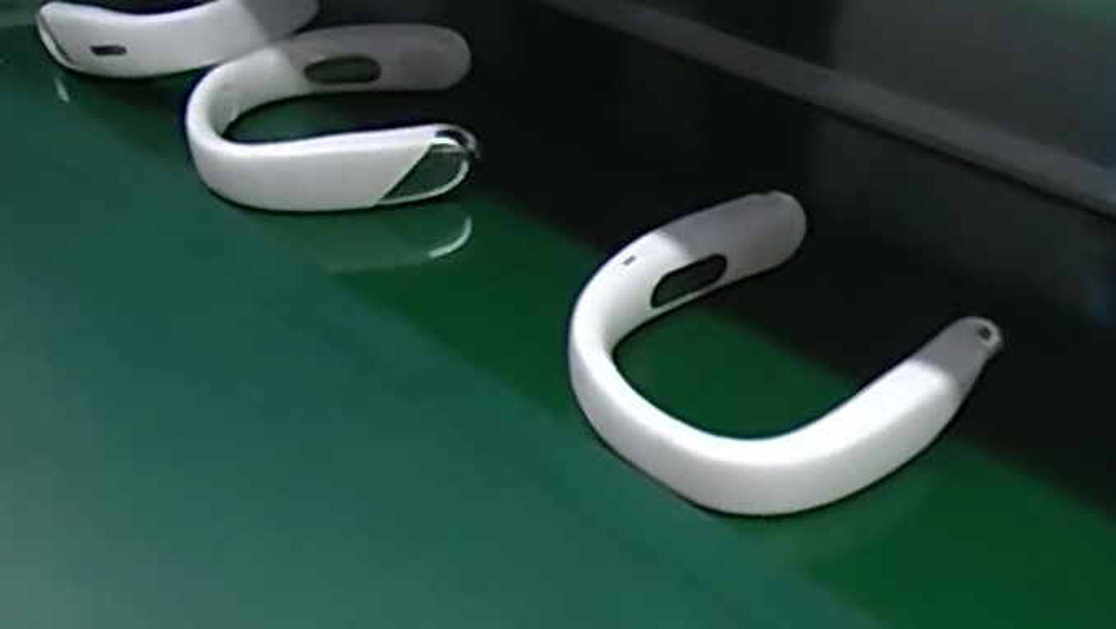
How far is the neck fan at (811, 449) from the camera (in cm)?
57.7
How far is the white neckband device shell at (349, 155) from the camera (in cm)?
76.3
